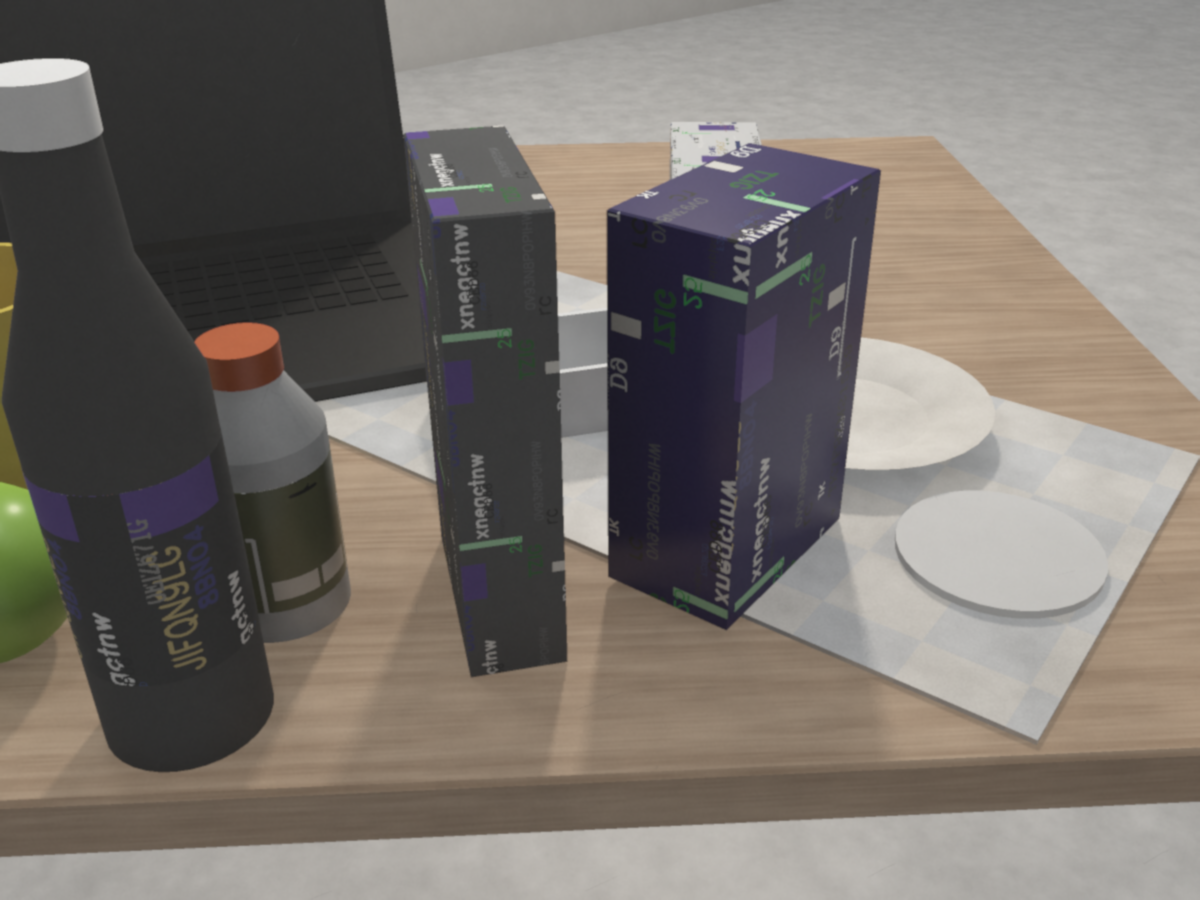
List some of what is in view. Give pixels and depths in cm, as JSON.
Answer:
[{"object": "bottle", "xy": [121, 446], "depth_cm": 34.4}]

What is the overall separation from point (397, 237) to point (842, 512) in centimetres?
40.3

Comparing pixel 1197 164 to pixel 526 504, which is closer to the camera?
pixel 526 504

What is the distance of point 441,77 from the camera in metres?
3.660

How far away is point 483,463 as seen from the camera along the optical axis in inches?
15.80

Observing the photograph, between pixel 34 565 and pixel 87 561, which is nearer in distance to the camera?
pixel 87 561

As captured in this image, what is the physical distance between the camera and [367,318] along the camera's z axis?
2.273ft

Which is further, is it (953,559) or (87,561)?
(953,559)

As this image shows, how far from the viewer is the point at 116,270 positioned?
33.7cm

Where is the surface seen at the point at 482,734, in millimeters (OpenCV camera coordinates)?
(-42, 102, 424)

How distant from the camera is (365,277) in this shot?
74.5cm

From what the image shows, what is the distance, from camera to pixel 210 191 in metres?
0.778

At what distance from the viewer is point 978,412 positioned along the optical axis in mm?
591

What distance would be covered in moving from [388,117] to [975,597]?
0.526 m

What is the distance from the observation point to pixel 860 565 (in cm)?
50.5

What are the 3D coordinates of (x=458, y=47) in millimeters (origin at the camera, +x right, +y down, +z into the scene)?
(-459, -1305, 3824)

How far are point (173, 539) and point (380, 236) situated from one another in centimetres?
47.3

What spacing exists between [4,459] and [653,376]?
0.278 metres
